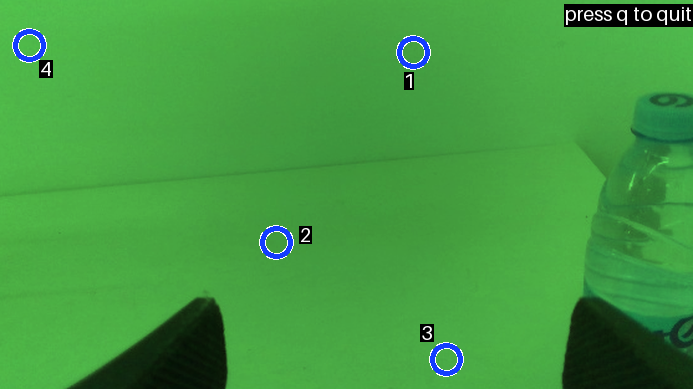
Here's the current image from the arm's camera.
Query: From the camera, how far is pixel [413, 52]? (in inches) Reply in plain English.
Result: Close to 23.3 inches.
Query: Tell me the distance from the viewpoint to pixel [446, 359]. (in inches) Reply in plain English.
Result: 14.0 inches or so.
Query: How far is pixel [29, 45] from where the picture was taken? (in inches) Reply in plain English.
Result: Pixel [29, 45] sits about 23.3 inches away.
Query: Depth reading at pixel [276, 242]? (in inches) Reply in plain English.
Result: 20.0 inches or so.
